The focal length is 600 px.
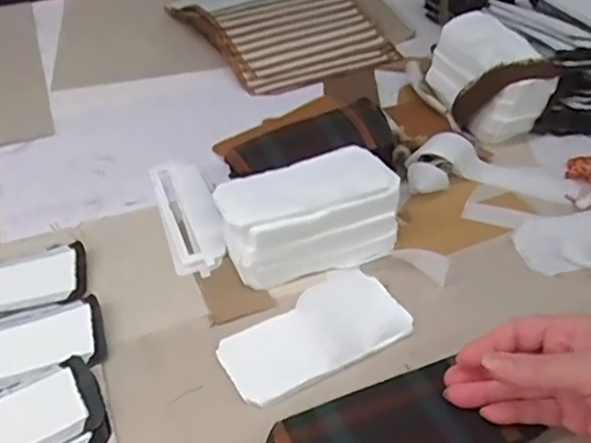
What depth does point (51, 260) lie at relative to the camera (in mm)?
550

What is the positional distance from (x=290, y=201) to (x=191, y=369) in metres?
0.159

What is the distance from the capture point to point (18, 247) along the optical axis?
58.2 cm

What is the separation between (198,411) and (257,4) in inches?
30.63

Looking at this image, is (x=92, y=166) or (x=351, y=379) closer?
(x=351, y=379)

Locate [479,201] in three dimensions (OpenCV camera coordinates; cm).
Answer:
(18.6, -2.1, 60.9)

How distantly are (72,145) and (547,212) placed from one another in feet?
1.797

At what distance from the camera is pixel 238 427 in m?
0.410

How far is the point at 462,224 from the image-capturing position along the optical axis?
0.599 m

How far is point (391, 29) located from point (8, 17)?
0.674 m

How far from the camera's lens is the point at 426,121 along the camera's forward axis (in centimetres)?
74.8

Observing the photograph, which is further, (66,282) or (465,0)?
(465,0)

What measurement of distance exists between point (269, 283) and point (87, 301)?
0.152m

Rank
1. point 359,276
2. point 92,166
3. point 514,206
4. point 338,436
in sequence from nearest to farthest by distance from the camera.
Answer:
point 338,436, point 359,276, point 514,206, point 92,166

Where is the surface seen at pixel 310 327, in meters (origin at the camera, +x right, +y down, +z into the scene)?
(0.012, 0.082, 0.467)

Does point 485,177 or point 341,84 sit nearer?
point 485,177

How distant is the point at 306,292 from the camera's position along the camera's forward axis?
1.633 ft

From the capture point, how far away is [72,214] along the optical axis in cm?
63.2

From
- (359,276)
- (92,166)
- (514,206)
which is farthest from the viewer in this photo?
(92,166)

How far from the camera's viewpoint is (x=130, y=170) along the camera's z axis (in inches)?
26.86

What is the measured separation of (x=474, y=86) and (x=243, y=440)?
46.2 cm

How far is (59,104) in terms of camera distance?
81.8cm

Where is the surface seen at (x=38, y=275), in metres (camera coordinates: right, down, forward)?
(-0.230, 0.048, 0.538)
